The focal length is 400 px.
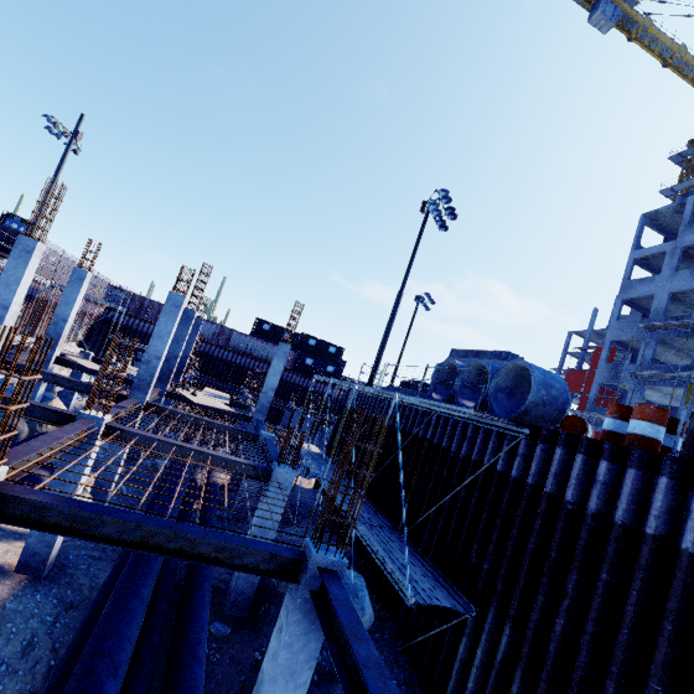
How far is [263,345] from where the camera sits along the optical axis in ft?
155

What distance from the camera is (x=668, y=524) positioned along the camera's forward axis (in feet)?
19.2

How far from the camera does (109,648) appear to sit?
5.62 meters

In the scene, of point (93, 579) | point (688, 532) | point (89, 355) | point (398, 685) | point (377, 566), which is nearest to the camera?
point (688, 532)

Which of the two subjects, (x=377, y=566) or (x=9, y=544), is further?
(x=377, y=566)

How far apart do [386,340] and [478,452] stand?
12.2 meters

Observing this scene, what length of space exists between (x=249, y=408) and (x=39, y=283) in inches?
659

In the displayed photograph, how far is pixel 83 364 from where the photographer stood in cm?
1798

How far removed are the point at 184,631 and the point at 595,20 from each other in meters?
60.7

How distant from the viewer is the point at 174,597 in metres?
10.1

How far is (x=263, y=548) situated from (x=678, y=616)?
19.0 ft

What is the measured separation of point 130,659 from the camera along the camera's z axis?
20.9 ft

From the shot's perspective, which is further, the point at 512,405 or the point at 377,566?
the point at 377,566

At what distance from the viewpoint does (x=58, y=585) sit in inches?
360

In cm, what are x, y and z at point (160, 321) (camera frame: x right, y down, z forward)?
(-690, -91, 1458)

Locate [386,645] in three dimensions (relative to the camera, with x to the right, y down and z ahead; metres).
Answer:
(1.00, 7.75, 10.09)

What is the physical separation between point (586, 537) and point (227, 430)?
468 inches

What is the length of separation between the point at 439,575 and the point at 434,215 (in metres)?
18.3

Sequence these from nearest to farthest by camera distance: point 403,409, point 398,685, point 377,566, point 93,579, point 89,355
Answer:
point 398,685, point 93,579, point 377,566, point 403,409, point 89,355

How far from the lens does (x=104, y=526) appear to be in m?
5.40

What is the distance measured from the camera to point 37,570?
358 inches

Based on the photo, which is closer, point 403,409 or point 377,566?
point 377,566

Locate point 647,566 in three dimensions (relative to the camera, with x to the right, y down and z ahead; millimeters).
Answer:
(4430, 3260, 5817)
